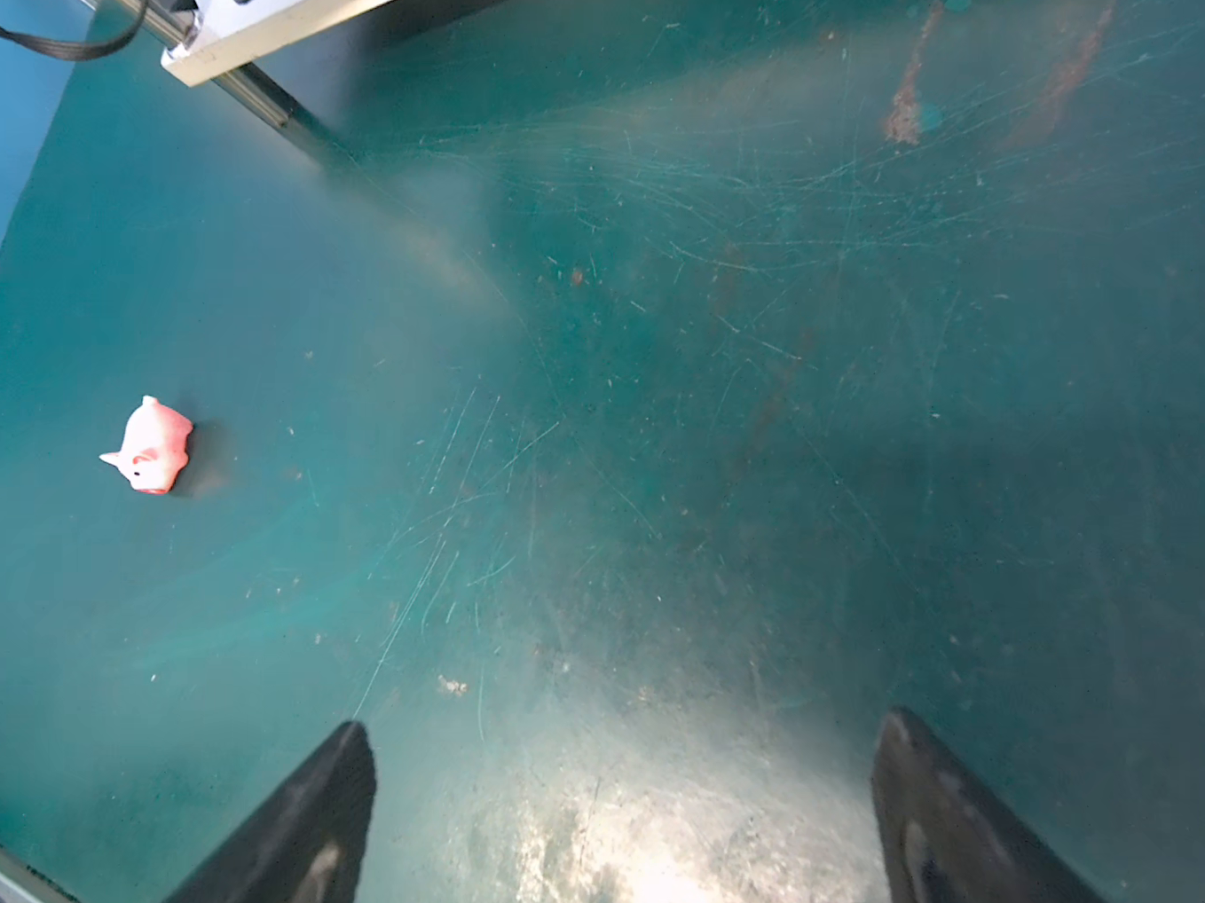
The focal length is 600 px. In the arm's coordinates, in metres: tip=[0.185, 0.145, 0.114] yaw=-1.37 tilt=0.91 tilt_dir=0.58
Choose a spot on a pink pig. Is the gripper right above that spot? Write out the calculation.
Pink pig: pixel (150, 460)
Spot straight below the gripper: (749, 698)
Offset right in the picture ≈ -0.319 m
Offset up in the picture ≈ 0.108 m
Picture right, in the arm's axes = (cos(yaw), sin(yaw)) = (cos(-1.37), sin(-1.37)) = (0.199, -0.980)
Picture up, in the arm's axes = (-sin(yaw), cos(yaw)) = (0.980, 0.199)
Move = offset right × picture right + offset up × picture up = -0.319 × (0.199, -0.980) + 0.108 × (0.980, 0.199) = (0.042, 0.334) m
New position = tip + move = (0.185, 0.145) + (0.042, 0.334) = (0.227, 0.479) m
Distance to move = √(0.042² + 0.334²) = 0.337 m
Lined up (within 0.02 m)? 0.337 ≥ 0.02, so no
